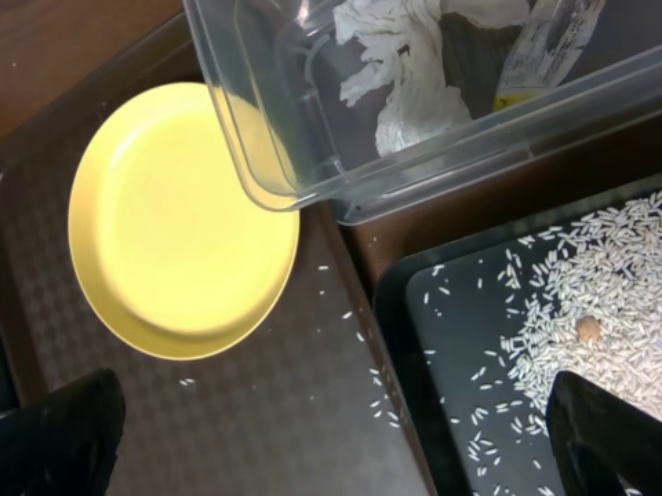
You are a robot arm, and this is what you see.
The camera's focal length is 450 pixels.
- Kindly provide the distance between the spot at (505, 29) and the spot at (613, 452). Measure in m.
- The direct distance between the spot at (505, 29) and the spot at (613, 452) works out to 0.230 m.
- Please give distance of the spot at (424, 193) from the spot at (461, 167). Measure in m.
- From the spot at (424, 193) to the spot at (461, 167) it is 0.025 m.
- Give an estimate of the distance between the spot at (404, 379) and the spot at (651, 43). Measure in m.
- The distance from the spot at (404, 379) to the spot at (651, 43) is 0.218 m.
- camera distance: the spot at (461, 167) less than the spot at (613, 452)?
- no
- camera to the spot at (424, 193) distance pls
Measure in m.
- The depth of the spot at (424, 193) is 0.262 m.
